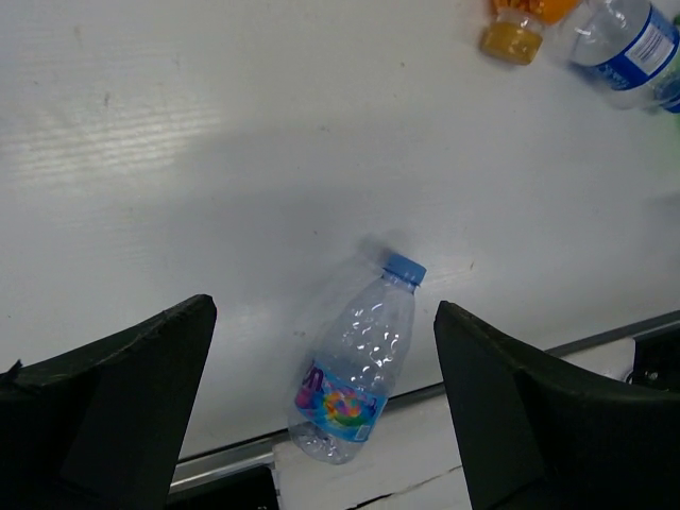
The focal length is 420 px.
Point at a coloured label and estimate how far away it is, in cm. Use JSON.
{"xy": [345, 411], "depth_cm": 29.2}
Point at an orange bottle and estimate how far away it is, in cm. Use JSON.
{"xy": [513, 37], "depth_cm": 29.5}
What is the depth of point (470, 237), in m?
0.363
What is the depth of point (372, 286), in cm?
32.9
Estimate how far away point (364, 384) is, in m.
0.296
